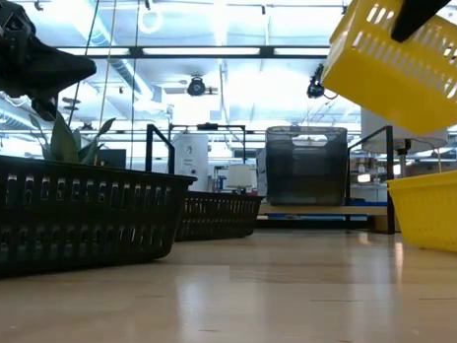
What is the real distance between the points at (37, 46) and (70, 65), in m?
0.04
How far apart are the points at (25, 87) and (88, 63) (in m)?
0.08
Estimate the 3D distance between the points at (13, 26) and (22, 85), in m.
0.07
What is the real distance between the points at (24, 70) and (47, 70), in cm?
2.4
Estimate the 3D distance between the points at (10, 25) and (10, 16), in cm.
1.0
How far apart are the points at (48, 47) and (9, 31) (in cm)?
4.0
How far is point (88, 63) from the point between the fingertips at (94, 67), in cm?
1.0
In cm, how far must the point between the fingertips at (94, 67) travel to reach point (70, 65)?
2.8
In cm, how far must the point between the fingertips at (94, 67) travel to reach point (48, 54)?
5.0
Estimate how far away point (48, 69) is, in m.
0.37
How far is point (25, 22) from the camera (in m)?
0.41
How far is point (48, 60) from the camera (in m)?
0.38
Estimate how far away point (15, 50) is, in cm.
35.1
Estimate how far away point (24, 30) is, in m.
0.36
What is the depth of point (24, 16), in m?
0.40
